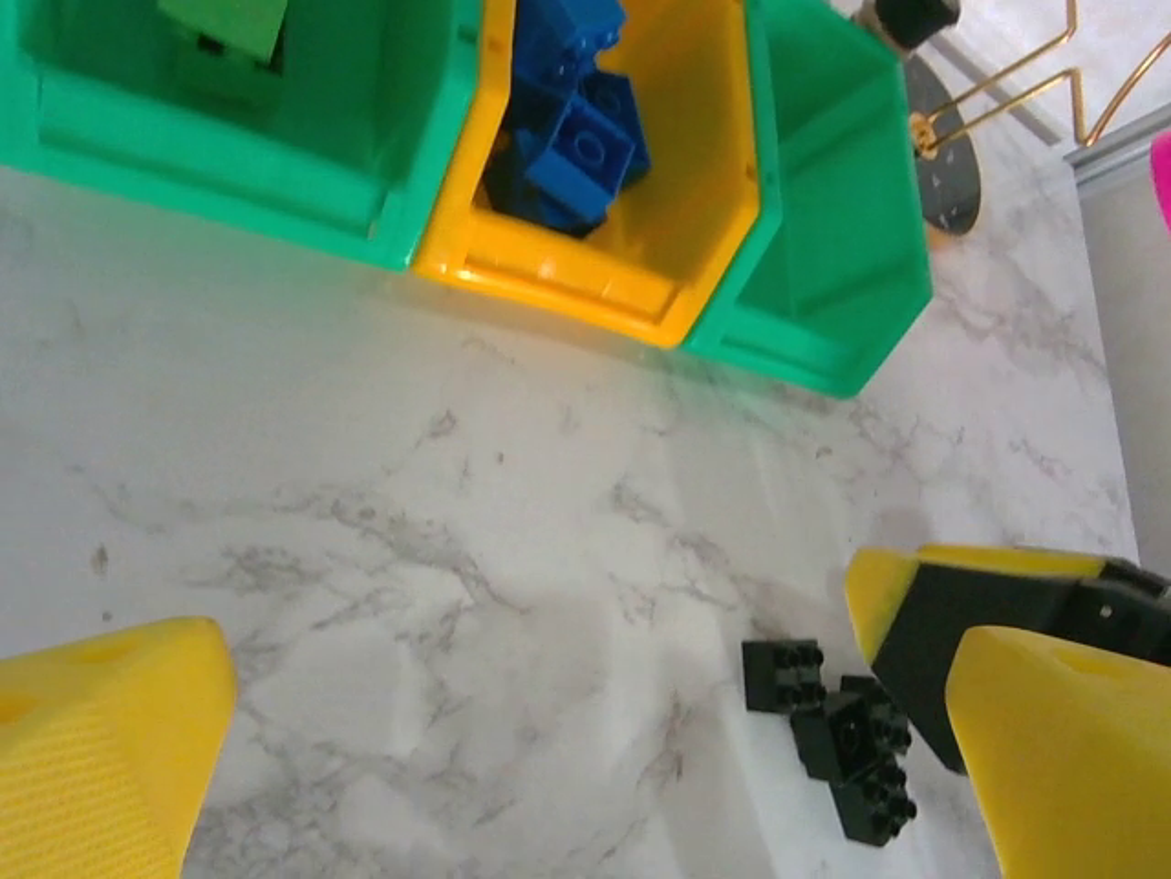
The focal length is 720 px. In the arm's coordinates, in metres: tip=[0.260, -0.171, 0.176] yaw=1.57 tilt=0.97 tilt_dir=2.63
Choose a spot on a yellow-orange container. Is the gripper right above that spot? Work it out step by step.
Yellow-orange container: at (641, 279)
Spot straight below the gripper: (286, 647)
Offset right in the image ≈ 0.106 m
Offset up in the image ≈ 0.142 m
Image right, in the arm's axes = (cos(yaw), sin(yaw)) = (cos(1.57), sin(1.57)) = (0.001, 1.000)
Image up, in the arm's axes = (-sin(yaw), cos(yaw)) = (-1.000, 0.001)
Move = offset right × image right + offset up × image up = 0.106 × (0.001, 1.000) + 0.142 × (-1.000, 0.001) = (-0.142, 0.106) m
Goal = tip + move = (0.260, -0.171) + (-0.142, 0.106) = (0.118, -0.065) m
Length of the move = √((-0.142)² + 0.106²) = 0.177 m
Lined up (within 0.02 m)? 0.177 ≥ 0.02, so no
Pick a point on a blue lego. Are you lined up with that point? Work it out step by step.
Blue lego: at (579, 160)
Spot straight below the gripper: (286, 647)
Offset right in the image ≈ 0.069 m
Offset up in the image ≈ 0.175 m
Image right, in the arm's axes = (cos(yaw), sin(yaw)) = (cos(1.57), sin(1.57)) = (0.001, 1.000)
Image up, in the arm's axes = (-sin(yaw), cos(yaw)) = (-1.000, 0.001)
Move = offset right × image right + offset up × image up = 0.069 × (0.001, 1.000) + 0.175 × (-1.000, 0.001) = (-0.175, 0.069) m
Goal = tip + move = (0.260, -0.171) + (-0.175, 0.069) = (0.085, -0.102) m
Length of the move = √((-0.175)² + 0.069²) = 0.188 m
Lined up (within 0.02 m)? 0.188 ≥ 0.02, so no
